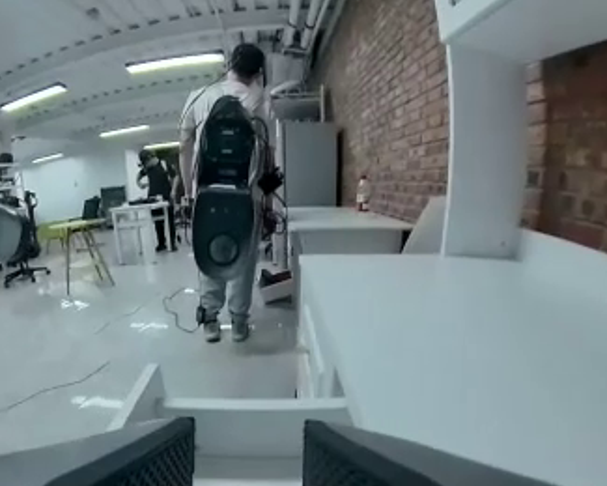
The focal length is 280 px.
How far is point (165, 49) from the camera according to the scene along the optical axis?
120.88 inches

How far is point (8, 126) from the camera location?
3597mm

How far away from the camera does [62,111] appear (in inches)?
152.17

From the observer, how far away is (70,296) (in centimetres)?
223.0

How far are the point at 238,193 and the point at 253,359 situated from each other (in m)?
0.917

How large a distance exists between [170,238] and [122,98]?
2.714 metres

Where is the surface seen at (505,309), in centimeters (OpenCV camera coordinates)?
(31.3, 9.0, 39.3)

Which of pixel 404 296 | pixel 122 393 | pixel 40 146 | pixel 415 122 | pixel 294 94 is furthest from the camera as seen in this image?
pixel 40 146

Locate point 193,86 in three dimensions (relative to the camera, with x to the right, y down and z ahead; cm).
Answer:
(-175.6, -270.8, 435.0)

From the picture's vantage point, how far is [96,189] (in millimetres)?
4264

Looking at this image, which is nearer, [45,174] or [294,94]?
[294,94]

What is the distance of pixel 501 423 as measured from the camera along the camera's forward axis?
0.179 m

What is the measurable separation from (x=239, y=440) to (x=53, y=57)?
4.525 meters

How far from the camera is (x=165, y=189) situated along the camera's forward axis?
154.00 inches

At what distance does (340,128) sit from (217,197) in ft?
6.159

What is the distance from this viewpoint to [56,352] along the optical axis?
1.331 metres

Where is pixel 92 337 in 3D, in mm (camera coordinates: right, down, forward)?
(-1470, 633, 1559)

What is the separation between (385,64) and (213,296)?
1756 millimetres

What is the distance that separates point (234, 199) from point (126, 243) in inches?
125.02

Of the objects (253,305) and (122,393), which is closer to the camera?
(122,393)

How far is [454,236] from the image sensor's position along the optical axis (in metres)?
0.688

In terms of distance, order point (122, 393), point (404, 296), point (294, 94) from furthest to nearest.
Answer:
point (294, 94) → point (122, 393) → point (404, 296)

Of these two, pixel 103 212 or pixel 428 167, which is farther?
pixel 103 212
